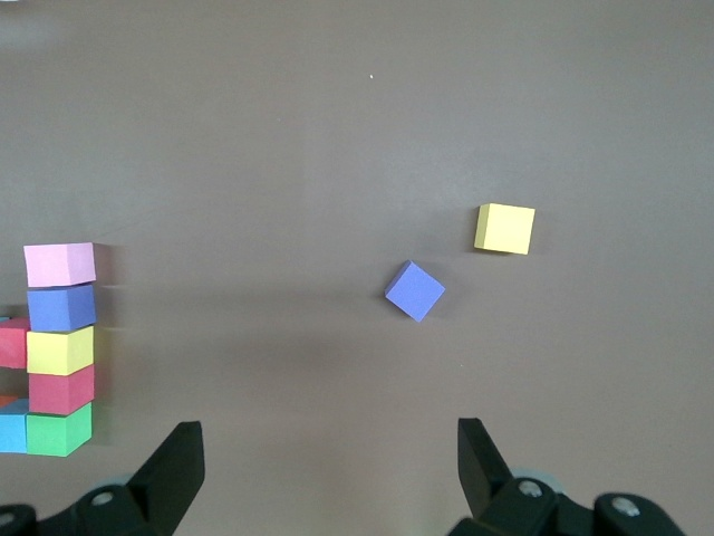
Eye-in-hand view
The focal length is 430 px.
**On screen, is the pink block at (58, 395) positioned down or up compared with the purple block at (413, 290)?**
down

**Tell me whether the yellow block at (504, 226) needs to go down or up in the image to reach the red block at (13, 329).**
down

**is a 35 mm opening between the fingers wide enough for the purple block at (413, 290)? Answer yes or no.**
no

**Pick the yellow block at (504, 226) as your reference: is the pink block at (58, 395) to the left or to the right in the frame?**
left

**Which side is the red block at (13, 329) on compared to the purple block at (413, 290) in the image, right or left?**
left

